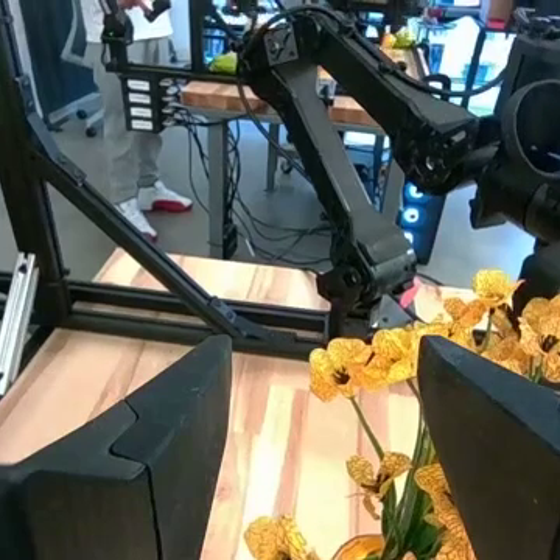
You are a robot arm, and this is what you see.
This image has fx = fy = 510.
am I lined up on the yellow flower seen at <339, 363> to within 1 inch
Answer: No
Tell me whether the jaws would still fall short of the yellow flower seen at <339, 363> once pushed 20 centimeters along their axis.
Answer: No
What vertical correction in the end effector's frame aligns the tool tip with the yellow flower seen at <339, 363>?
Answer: 5.6 centimeters down
